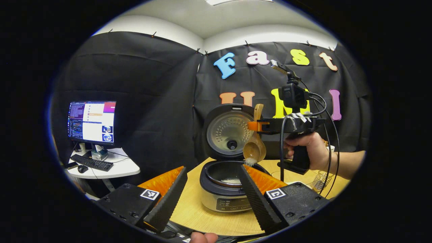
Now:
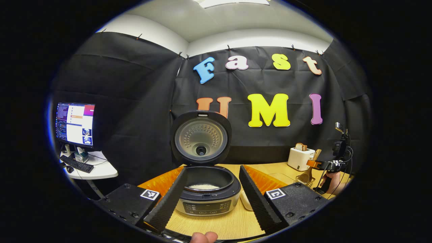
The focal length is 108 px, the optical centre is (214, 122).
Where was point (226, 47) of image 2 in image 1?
[244, 43]
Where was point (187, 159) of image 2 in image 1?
[217, 154]
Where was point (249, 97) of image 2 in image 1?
[272, 92]
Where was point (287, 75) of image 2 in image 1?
[307, 70]
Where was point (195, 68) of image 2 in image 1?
[215, 63]
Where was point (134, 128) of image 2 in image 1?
[157, 124]
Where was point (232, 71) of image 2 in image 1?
[253, 66]
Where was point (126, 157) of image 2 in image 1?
[148, 153]
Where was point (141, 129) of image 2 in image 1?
[164, 124]
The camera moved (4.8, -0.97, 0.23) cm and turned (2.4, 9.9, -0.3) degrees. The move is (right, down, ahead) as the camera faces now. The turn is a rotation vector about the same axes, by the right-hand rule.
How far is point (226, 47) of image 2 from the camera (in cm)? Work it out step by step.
In image 1: (244, 43)
Lens distortion: too large to triangulate
Estimated depth ≈ 93.5 cm
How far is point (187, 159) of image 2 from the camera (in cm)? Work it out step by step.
In image 1: (217, 154)
Lens distortion: too large to triangulate
Estimated depth ≈ 38.1 cm
